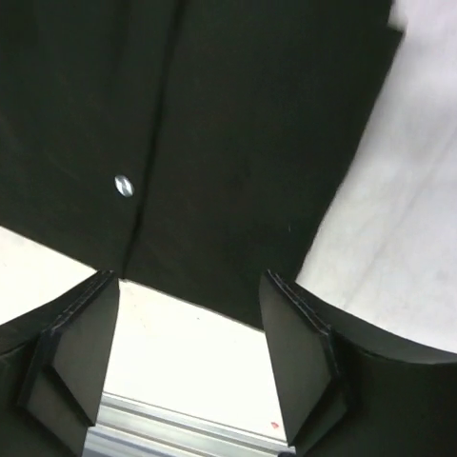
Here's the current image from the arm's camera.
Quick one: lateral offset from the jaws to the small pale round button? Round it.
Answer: 5 centimeters to the left
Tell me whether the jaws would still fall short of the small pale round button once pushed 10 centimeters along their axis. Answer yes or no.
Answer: yes
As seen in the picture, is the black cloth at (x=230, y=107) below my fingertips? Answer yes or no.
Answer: no
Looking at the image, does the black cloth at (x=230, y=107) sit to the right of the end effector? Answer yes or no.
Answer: yes
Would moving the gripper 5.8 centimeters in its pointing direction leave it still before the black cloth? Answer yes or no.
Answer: yes
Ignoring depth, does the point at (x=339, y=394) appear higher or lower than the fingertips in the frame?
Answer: lower
